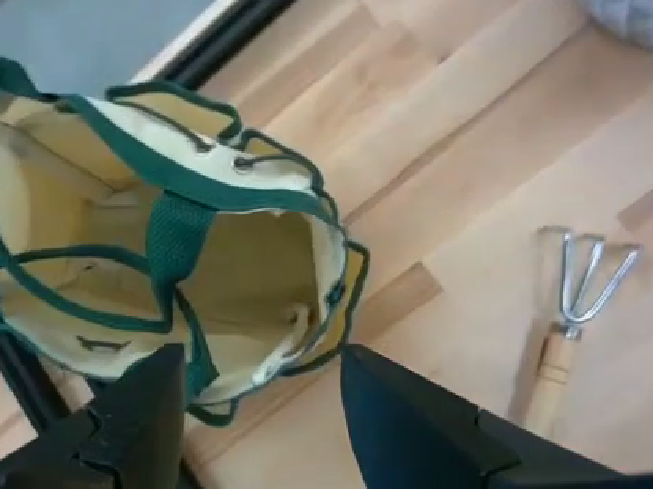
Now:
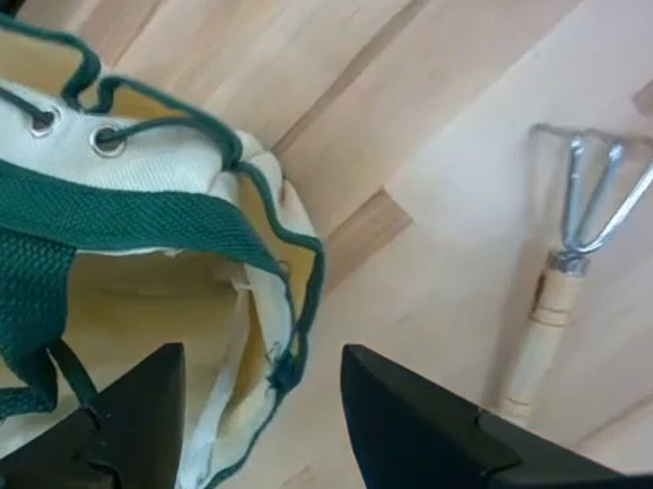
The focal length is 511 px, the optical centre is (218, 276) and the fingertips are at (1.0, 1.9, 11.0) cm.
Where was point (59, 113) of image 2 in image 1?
[214, 146]
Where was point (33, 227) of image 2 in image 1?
[193, 196]
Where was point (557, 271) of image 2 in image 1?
[558, 334]
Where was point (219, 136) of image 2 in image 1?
[311, 170]
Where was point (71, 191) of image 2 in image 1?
[217, 184]
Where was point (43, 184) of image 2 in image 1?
[200, 179]
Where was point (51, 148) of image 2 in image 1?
[207, 163]
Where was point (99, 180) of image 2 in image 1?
[234, 182]
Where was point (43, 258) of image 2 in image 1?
[195, 215]
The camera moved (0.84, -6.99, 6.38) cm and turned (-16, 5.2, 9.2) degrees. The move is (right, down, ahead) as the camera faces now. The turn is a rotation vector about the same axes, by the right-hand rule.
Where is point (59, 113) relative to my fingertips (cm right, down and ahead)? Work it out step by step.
Match in image 1: (214, 146)
Lens distortion: small
Corrected for the turn = (214, 146) rotated by (16, -5.2, -9.2) degrees = (128, -17)
Disparity in y = -17 - 113 = -130 px
Pixels from centre = -17 - 276 = -293 px
Depth = (focal length * move down - pixels from centre * move ahead) / disparity = (511 * (-6.99) - (-293) * 6.38) / (-130) = (-3571.89 - (-1869.34)) / (-130) = -1702.55 / (-130) = 13.1 cm
Right of the camera = (x - centre x) * depth / focal length = (59 - 218) * 13.1 / 511 = -4.1 cm
Down from the camera = (y - centre y) * depth / focal length = (113 - 276) * 13.1 / 511 = -4.2 cm
Offset = (right, down, depth) - fingertips = (-4.1, -4.2, 13.1) - (1.0, 1.9, 11.0) = (-5.1, -6.1, 2.1) cm
Would closing now pinch that exact spot? no
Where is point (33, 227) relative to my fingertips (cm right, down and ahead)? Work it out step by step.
Match in image 1: (193, 196)
Lens distortion: small
Corrected for the turn = (193, 196) rotated by (16, -5.2, -9.2) degrees = (116, 47)
Disparity in y = 47 - 227 = -180 px
Pixels from centre = 47 - 276 = -229 px
Depth = (focal length * move down - pixels from centre * move ahead) / disparity = (511 * (-6.99) - (-229) * 6.38) / (-180) = (-3571.89 - (-1461.02)) / (-180) = -2110.87 / (-180) = 11.7 cm
Right of the camera = (x - centre x) * depth / focal length = (33 - 218) * 11.7 / 511 = -4.2 cm
Down from the camera = (y - centre y) * depth / focal length = (227 - 276) * 11.7 / 511 = -1.1 cm
Offset = (right, down, depth) - fingertips = (-4.2, -1.1, 11.7) - (1.0, 1.9, 11.0) = (-5.2, -3.0, 0.7) cm
Would closing now pinch that exact spot? no
